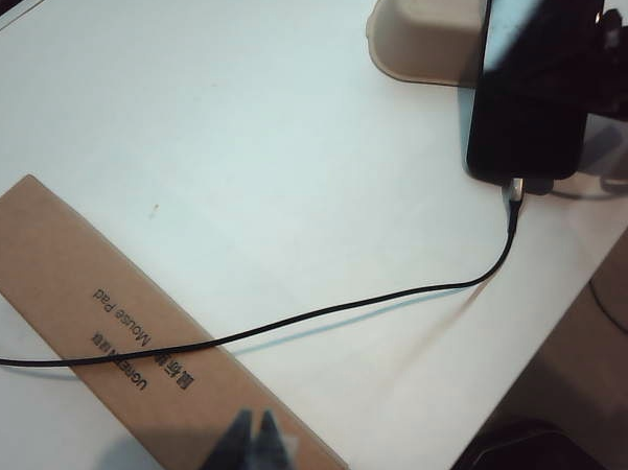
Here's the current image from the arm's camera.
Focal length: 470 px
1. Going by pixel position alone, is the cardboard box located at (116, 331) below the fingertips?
No.
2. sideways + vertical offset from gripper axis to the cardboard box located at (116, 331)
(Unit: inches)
Shift 4.2 in left and 4.4 in down.
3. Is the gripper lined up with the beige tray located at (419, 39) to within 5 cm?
no
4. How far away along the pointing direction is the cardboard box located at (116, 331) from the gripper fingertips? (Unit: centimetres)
Something like 16.2 cm.
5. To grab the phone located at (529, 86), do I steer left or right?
That's right.
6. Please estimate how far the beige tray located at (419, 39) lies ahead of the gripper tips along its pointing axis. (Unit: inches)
14.7 in from the fingertips.
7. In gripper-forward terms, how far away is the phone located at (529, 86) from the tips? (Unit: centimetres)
Looks like 31.7 cm.
